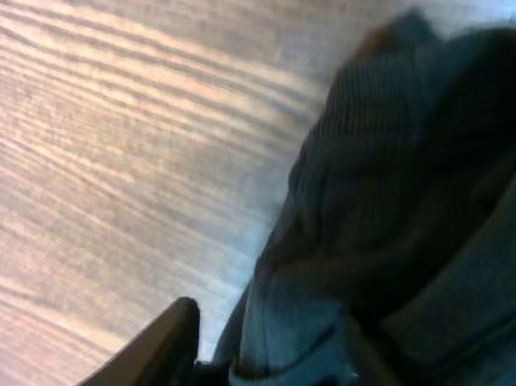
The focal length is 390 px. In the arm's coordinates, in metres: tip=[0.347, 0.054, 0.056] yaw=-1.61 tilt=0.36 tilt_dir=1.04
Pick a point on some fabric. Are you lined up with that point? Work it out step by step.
Fabric: at (449, 225)
Spot straight below the gripper: (276, 302)
Gap right in the image ≈ 0.042 m
Gap up in the image ≈ 0.017 m
Image right, in the arm's axes = (cos(yaw), sin(yaw)) = (cos(-1.61), sin(-1.61)) = (-0.039, -0.999)
Image up, in the arm's axes = (-sin(yaw), cos(yaw)) = (0.999, -0.039)
Move = gap right × image right + gap up × image up = 0.042 × (-0.039, -0.999) + 0.017 × (0.999, -0.039) = (0.015, -0.043) m
New position = tip + move = (0.347, 0.054) + (0.015, -0.043) = (0.362, 0.011) m
Distance to move = √(0.015² + (-0.043)²) = 0.046 m
Lined up (within 0.02 m)? 0.046 ≥ 0.02, so no
